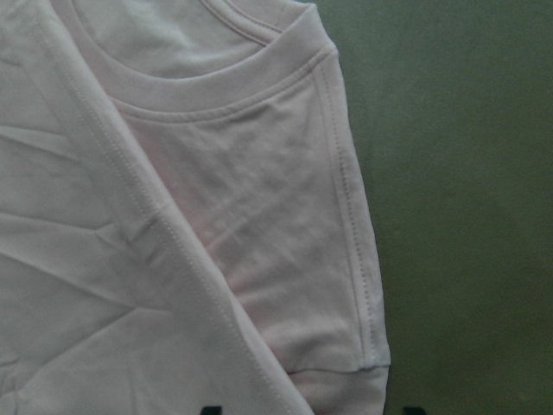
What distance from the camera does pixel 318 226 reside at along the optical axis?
0.171m

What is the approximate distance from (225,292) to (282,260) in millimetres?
29

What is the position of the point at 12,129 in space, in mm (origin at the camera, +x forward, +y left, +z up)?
(197, 131, 38)

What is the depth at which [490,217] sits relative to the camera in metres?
0.160

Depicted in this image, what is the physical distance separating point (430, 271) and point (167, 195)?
0.118 meters

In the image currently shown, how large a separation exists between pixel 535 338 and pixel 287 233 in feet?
0.344

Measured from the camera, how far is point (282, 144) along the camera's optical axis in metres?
0.175

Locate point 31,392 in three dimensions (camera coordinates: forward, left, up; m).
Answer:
(0.185, 0.114, -0.087)

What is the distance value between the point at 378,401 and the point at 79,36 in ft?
0.709

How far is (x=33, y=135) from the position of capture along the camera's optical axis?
19.5 centimetres

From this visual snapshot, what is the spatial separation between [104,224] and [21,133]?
64mm

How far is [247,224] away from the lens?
6.91 inches

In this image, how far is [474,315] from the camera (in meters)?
0.158

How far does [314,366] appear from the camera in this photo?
0.167m

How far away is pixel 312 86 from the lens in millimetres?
175

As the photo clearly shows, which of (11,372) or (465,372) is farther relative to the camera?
(11,372)

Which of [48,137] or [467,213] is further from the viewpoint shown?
[48,137]

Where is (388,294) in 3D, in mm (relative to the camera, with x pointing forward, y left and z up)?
(164, -45, -36)

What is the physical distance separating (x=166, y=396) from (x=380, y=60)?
174 mm

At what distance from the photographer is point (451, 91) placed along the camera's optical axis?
0.166 m

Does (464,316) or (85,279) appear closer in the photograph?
(464,316)
